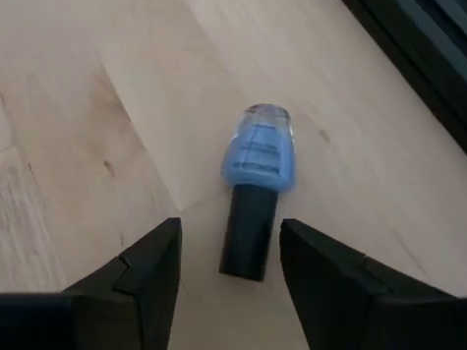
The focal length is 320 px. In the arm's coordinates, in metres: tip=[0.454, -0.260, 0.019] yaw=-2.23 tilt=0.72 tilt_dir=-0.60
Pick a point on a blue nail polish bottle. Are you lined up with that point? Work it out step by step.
Blue nail polish bottle: at (256, 197)
Where the gripper would land if lowered vertically: (229, 228)
Offset right in the picture ≈ 0.007 m
Offset up in the picture ≈ 0.008 m
Picture right, in the arm's axes = (cos(yaw), sin(yaw)) = (cos(-2.23), sin(-2.23)) = (-0.612, -0.790)
Picture up, in the arm's axes = (-sin(yaw), cos(yaw)) = (0.790, -0.612)
Move = offset right * picture right + offset up * picture up = 0.007 * (-0.612, -0.790) + 0.008 * (0.790, -0.612) = (0.002, -0.010) m
Goal = tip + move = (0.454, -0.260) + (0.002, -0.010) = (0.456, -0.270) m
Distance to move = sqrt(0.002^2 + (-0.010)^2) = 0.010 m
Lined up (within 0.02 m)? 0.010 < 0.02, so yes
